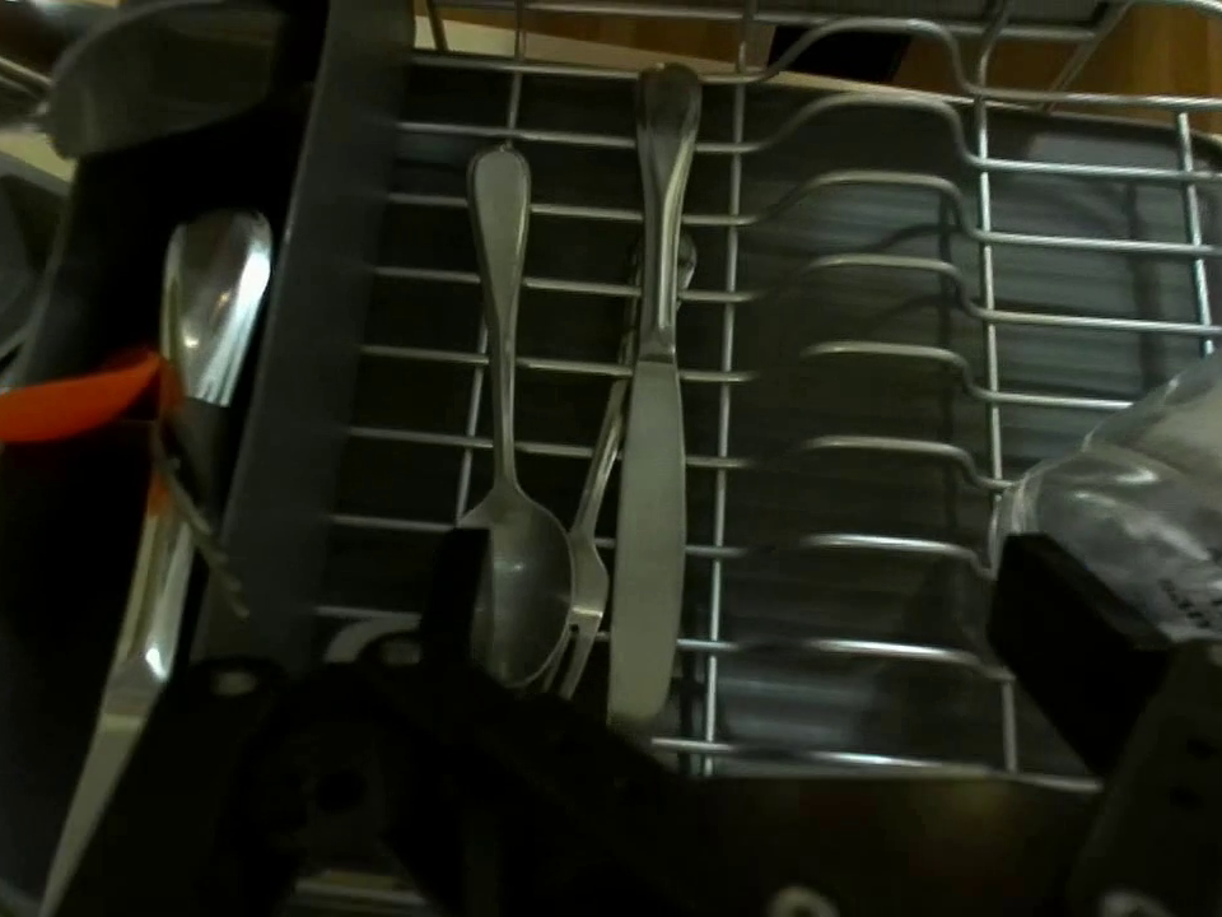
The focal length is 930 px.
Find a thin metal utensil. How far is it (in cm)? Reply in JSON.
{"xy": [648, 594], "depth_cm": 29.4}
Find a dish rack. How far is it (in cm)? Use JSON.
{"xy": [988, 252], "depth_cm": 33.1}
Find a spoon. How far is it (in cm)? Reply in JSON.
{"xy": [518, 634], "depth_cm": 27.3}
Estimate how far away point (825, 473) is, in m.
0.313
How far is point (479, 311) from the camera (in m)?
0.331
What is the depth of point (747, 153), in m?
0.345
